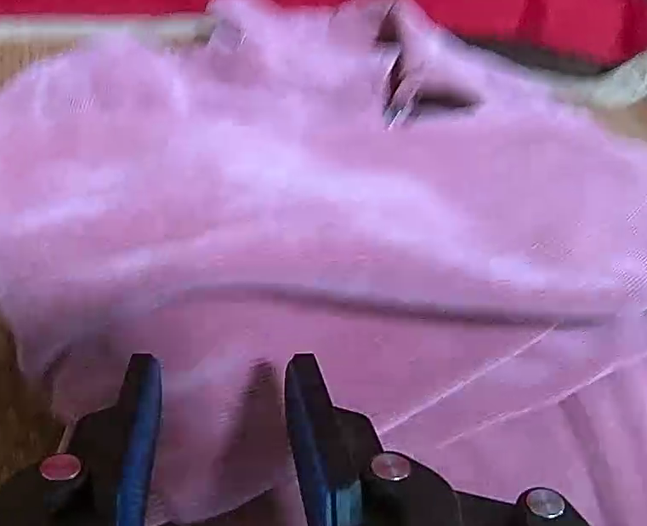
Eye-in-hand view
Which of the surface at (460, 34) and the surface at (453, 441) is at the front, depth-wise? The surface at (453, 441)
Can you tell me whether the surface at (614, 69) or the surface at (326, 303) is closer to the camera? The surface at (326, 303)
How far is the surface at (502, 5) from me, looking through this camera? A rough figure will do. 19 inches
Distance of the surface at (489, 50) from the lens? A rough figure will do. 20 inches
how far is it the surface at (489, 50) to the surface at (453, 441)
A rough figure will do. 18 inches
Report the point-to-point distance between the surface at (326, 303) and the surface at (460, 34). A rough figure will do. 16 inches
